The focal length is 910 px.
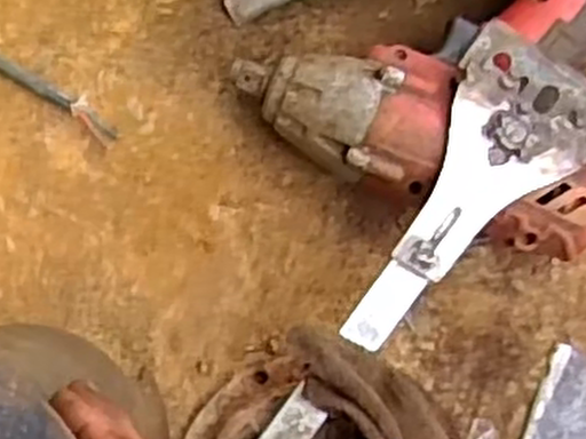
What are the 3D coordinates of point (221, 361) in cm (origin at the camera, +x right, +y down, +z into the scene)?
(-3.8, 7.6, 48.3)

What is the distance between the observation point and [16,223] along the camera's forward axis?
482 mm

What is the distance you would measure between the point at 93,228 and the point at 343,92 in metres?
0.153

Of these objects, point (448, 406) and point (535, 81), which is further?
point (448, 406)

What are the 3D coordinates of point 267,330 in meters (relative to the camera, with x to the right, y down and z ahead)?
(-0.014, 0.059, 0.484)

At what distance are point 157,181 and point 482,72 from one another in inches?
6.91

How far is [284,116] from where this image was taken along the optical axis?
0.448 meters

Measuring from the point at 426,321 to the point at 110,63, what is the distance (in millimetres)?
219

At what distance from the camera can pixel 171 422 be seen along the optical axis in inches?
18.92

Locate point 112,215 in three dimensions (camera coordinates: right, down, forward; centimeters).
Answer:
(-9.7, -0.2, 48.6)

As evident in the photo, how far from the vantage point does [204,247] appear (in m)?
0.487

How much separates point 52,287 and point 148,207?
0.068m

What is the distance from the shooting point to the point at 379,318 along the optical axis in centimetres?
43.0

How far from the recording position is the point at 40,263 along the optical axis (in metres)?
0.482

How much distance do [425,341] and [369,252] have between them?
2.18 inches

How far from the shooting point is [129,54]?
0.492 m

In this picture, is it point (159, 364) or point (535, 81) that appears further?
point (159, 364)

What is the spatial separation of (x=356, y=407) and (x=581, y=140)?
0.158m

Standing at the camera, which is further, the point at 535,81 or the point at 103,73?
the point at 103,73

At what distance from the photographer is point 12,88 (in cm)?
48.7

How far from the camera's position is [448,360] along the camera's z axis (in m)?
0.486
